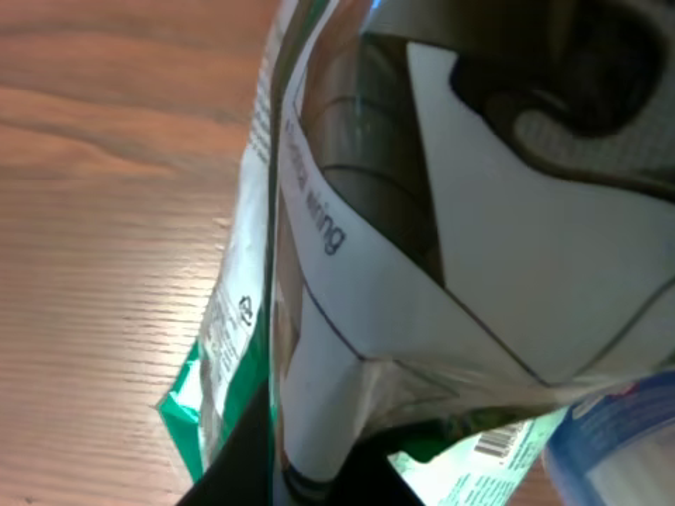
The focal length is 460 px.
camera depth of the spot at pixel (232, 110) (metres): 0.165
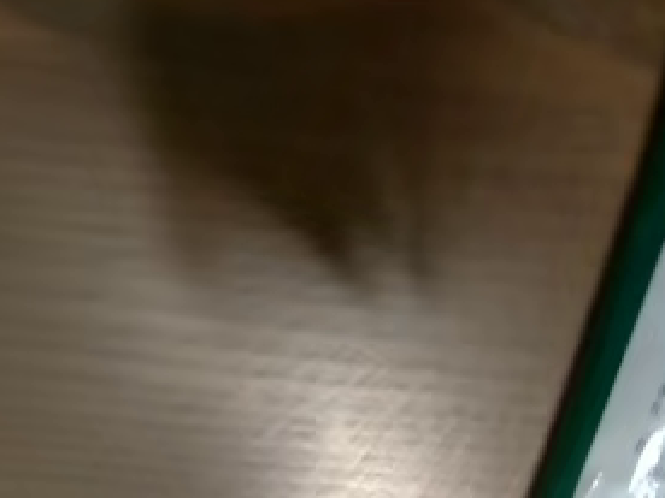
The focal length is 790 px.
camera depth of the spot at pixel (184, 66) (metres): 0.114
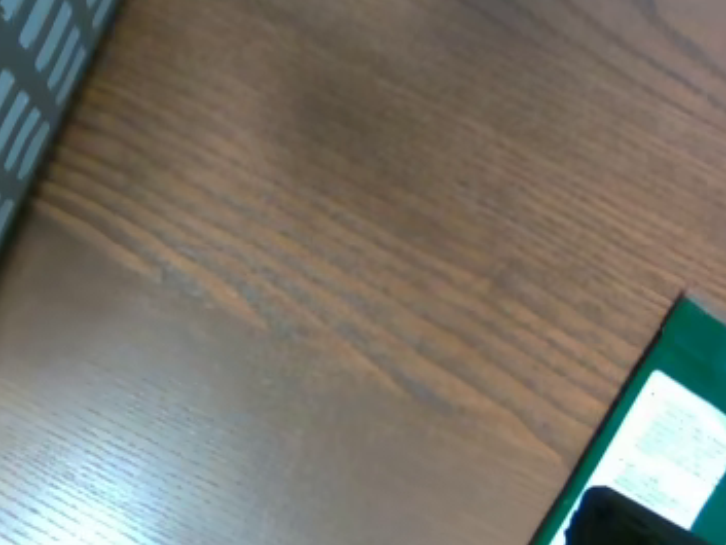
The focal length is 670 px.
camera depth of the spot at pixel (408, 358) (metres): 0.342
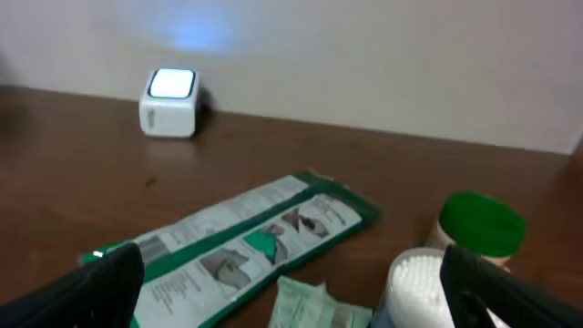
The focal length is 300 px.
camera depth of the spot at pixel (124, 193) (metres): 0.368
